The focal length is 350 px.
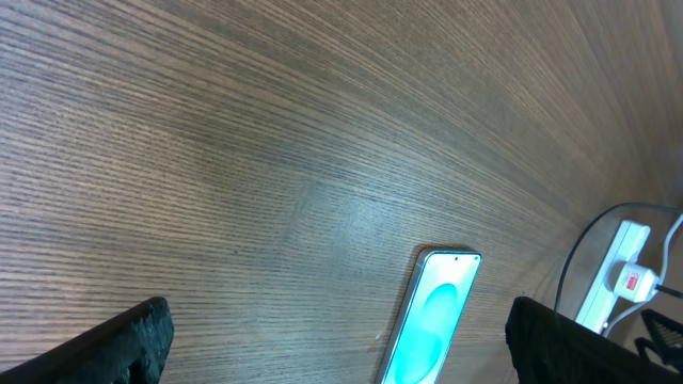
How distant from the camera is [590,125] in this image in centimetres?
33.8

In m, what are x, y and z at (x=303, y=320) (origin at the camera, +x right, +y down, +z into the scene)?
(-0.023, 0.074, 0.201)

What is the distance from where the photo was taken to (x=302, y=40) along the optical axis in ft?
0.498

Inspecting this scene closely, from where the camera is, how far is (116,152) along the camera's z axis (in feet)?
0.411

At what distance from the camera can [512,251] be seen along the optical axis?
32.2cm

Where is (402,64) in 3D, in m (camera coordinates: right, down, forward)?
(0.033, -0.069, 0.187)

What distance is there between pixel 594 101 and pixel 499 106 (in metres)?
0.155

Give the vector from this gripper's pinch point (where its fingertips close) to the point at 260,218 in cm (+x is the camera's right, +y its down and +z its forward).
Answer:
(-3.8, -2.2, 7.1)

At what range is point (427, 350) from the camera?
27.3 cm

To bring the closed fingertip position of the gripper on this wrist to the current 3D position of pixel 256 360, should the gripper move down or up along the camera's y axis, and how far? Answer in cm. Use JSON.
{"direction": "down", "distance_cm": 5.8}

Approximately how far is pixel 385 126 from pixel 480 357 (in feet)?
0.941

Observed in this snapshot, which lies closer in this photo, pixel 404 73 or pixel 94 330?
pixel 94 330

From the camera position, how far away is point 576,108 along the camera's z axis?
31.1cm

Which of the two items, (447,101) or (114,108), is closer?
(114,108)

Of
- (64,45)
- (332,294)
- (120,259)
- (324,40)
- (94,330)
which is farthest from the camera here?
(332,294)

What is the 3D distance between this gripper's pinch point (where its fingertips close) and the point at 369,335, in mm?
160

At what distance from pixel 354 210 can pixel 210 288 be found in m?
0.085

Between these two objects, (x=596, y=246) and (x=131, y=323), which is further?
(x=596, y=246)

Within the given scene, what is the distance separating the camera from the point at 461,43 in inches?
8.12

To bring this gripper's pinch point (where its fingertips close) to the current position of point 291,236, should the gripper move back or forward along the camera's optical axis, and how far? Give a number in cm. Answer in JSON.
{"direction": "forward", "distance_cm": 8.4}

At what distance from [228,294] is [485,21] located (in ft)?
0.709

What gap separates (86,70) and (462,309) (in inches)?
11.24

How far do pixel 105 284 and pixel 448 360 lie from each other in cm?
28.8

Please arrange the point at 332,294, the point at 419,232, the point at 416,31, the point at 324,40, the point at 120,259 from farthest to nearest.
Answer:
the point at 419,232 → the point at 332,294 → the point at 416,31 → the point at 324,40 → the point at 120,259

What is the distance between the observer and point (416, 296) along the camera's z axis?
0.244 m

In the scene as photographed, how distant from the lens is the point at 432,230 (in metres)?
0.244

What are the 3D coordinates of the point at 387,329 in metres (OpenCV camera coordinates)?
(0.033, 0.098, 0.249)
